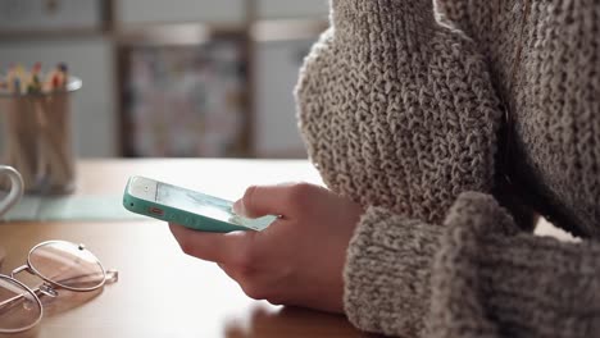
| the eyeglass lens located at (67, 265) long side | 5.5 cm |
